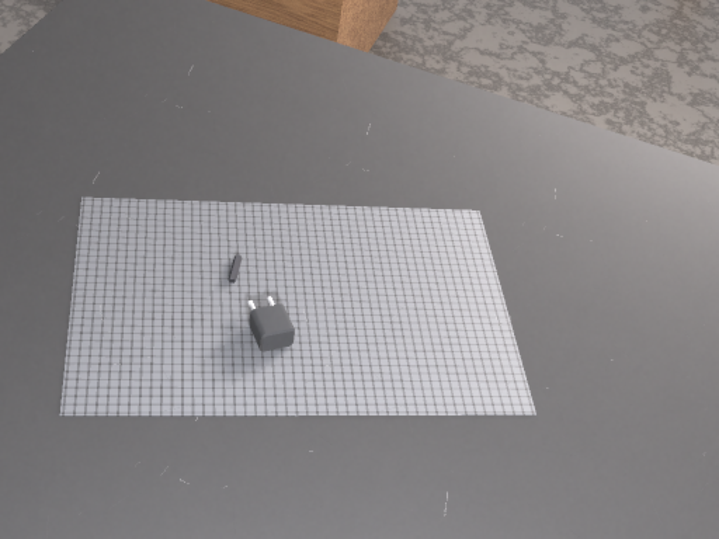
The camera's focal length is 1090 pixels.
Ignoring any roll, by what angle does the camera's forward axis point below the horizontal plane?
roughly 44 deg

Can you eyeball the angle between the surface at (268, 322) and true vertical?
roughly 89 deg

